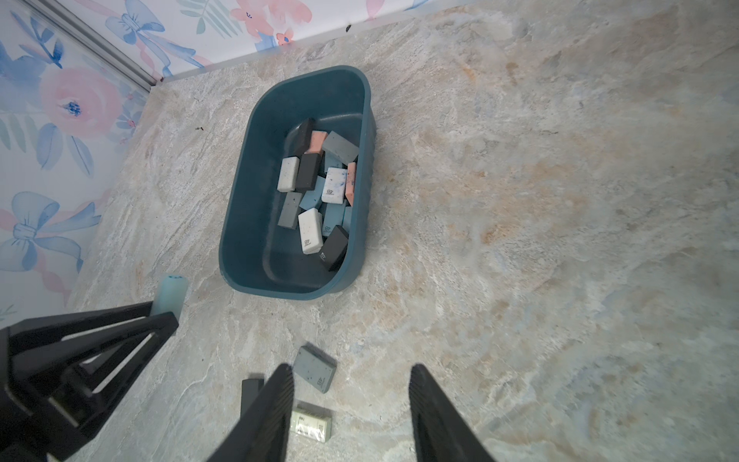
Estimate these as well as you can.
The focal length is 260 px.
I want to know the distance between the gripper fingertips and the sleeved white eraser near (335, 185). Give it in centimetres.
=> 23.5 centimetres.
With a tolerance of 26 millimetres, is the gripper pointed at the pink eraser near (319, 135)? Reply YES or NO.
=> NO.
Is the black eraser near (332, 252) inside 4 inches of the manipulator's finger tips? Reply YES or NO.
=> NO.
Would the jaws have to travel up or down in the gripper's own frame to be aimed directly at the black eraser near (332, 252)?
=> Down.
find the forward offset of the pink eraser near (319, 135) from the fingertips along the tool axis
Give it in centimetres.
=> 30.1 centimetres.
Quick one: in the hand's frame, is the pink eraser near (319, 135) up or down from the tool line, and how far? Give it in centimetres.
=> 3.9 centimetres up.
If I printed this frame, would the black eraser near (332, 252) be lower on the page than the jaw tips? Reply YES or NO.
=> NO.
